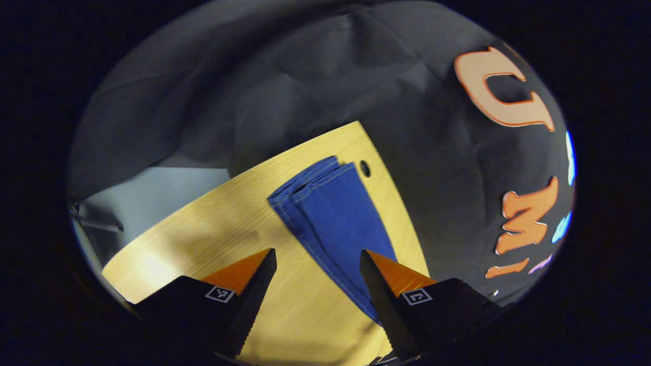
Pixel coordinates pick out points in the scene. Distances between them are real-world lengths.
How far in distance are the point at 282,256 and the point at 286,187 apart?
12.0 centimetres

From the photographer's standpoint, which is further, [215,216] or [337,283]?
[337,283]

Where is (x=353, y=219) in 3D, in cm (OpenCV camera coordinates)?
(5.8, 8.4, 33.9)

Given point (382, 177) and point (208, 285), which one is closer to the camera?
point (208, 285)

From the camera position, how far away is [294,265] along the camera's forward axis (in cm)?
22.8

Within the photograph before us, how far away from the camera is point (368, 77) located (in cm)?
39.0

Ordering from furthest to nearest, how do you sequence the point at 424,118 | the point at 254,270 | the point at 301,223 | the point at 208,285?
1. the point at 424,118
2. the point at 301,223
3. the point at 254,270
4. the point at 208,285

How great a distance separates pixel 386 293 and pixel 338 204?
0.783 feet

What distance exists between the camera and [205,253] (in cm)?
14.7

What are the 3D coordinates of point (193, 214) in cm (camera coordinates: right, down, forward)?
(-15.3, 4.2, 15.0)

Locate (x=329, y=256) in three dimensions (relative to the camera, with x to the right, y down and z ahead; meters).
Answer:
(0.008, 0.146, 0.270)

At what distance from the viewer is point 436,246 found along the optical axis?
604mm

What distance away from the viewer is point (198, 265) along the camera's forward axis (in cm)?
13.3

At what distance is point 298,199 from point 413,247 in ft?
1.955

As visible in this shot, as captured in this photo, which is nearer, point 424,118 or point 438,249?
point 424,118

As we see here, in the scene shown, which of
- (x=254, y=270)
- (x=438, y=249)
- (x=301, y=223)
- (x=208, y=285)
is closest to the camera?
(x=208, y=285)

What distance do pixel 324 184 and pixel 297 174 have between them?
0.181 feet

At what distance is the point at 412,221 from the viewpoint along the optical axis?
0.616 m

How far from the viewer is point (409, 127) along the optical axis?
44.1 cm

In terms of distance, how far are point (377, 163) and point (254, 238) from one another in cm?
45.1

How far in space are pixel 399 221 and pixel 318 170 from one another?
1.304 feet

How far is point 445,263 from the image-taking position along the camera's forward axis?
0.618m

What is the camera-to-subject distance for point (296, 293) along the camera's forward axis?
0.694ft
